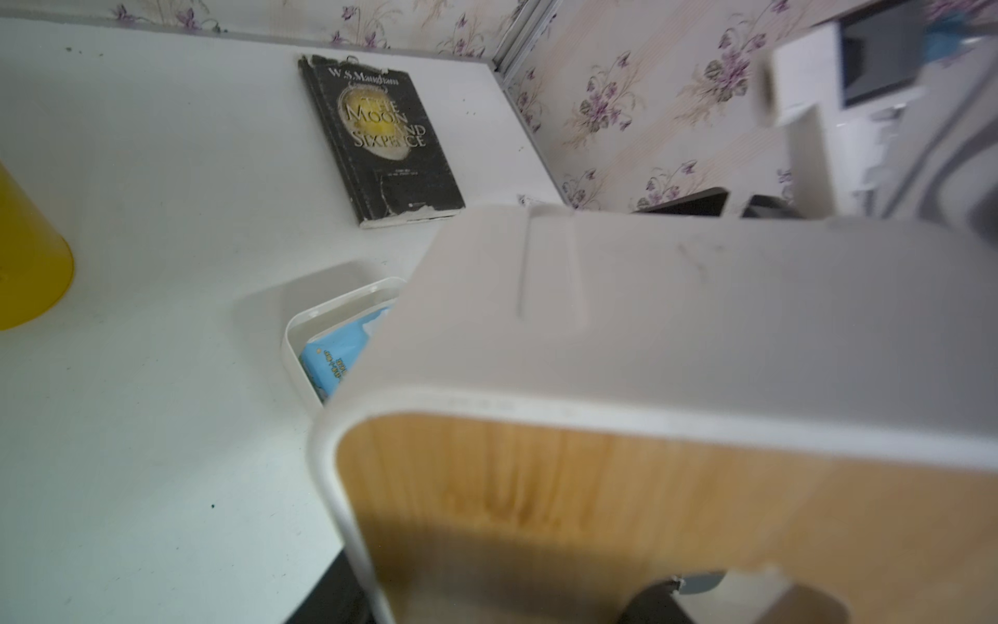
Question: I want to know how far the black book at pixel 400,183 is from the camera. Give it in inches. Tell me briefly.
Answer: Depth: 17.7 inches.

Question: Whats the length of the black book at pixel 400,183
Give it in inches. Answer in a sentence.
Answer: That's around 9.2 inches.

